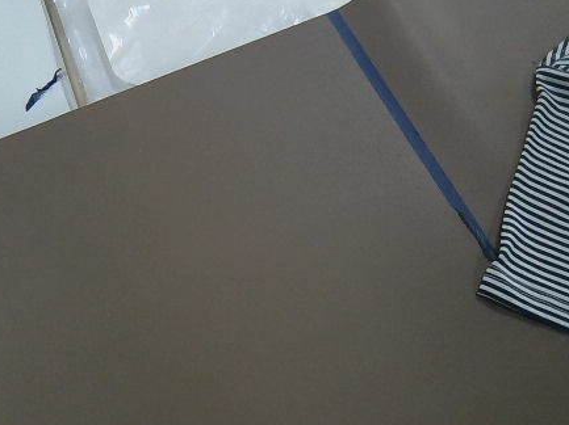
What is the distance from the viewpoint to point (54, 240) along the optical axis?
43.2cm

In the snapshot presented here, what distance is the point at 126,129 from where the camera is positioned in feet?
1.549

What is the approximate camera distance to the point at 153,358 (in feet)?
1.313

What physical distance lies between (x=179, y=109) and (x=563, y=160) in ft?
0.957

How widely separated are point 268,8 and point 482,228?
1.124 ft

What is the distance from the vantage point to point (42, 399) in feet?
1.265

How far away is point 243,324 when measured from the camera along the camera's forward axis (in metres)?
0.413

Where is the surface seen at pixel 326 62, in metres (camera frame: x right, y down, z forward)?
(0.033, -0.120, 0.503)

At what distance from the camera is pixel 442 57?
50.9 centimetres

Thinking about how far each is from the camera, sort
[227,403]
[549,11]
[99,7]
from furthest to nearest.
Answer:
[99,7] > [549,11] > [227,403]

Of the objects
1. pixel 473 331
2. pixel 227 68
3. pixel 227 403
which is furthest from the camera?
pixel 227 68

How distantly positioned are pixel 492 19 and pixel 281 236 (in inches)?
10.25

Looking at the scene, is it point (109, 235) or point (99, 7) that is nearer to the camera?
point (109, 235)

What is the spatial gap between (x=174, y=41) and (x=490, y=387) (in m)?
0.443

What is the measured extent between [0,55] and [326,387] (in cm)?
47.8

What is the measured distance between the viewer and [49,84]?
60.6cm

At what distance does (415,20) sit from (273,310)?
27.3 centimetres

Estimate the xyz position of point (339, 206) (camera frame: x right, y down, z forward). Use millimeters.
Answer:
(40, -4, 452)

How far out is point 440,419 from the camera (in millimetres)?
392

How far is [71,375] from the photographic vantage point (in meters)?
0.393

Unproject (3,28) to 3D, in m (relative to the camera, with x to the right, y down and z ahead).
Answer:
(-0.296, -0.195, 0.634)

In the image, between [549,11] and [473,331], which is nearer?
[473,331]

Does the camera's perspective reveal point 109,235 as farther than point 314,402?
Yes
